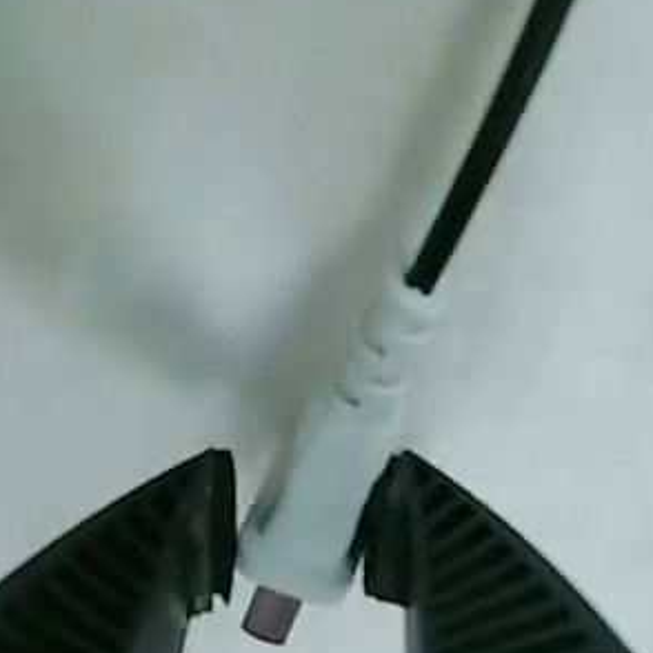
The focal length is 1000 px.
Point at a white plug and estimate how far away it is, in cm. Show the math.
Pixel: (298, 534)
Edge pixels: (288, 442), (378, 474)
Apparent size = sqrt((378 - 288)**2 + (474 - 442)**2) = 96 px
True size ~ 1.2 cm
Distance from the camera = focal length * true size / apparent size = 1000 * 1.2 / 96 = 12.5 cm
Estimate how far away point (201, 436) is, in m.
0.142
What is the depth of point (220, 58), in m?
0.108
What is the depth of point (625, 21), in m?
0.098
